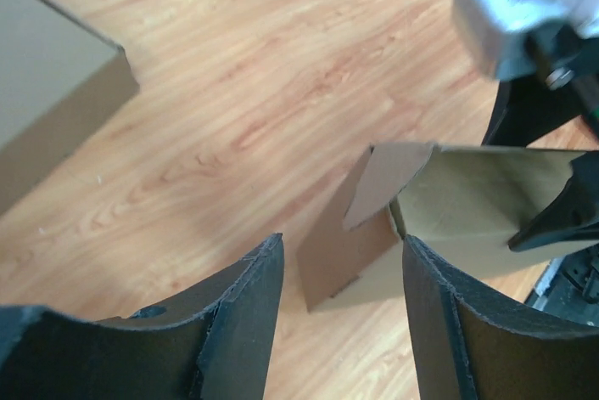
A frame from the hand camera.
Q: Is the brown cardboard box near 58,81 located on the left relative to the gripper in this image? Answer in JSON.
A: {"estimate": true}
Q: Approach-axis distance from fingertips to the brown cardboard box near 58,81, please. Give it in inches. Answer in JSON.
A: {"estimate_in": 7.8}
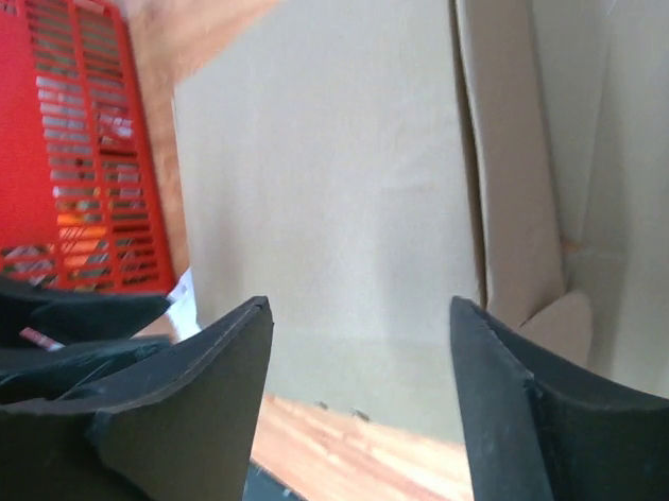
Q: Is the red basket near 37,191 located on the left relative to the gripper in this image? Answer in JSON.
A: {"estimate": true}
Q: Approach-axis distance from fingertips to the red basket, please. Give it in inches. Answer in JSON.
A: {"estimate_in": 9.6}
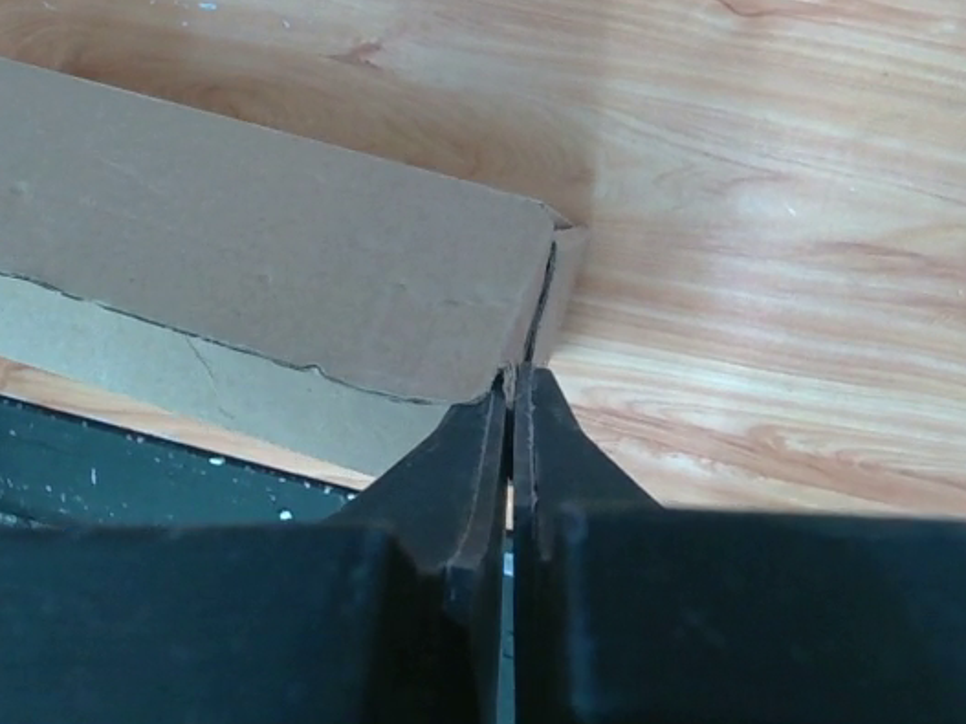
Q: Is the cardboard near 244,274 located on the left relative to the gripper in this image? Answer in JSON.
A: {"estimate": true}
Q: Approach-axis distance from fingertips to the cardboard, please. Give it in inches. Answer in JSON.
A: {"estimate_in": 0.5}
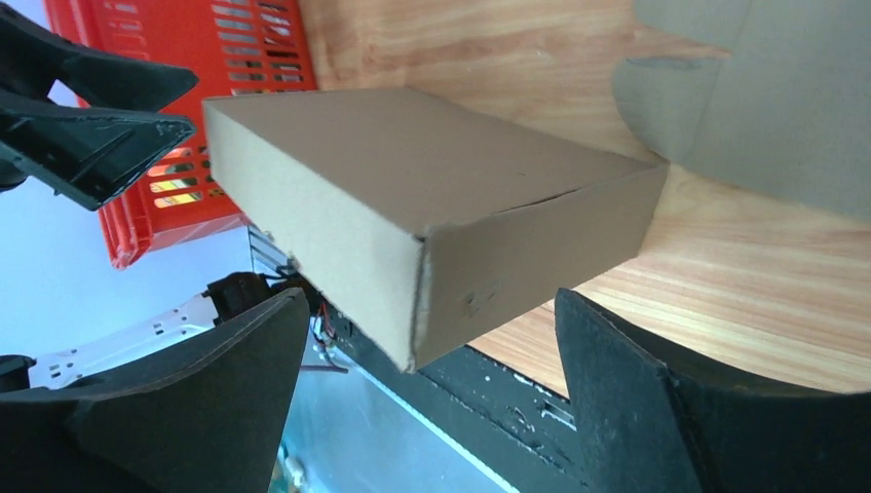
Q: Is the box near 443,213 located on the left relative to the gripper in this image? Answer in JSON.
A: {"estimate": false}
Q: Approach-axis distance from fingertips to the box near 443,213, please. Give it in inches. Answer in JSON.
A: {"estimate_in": 1.4}
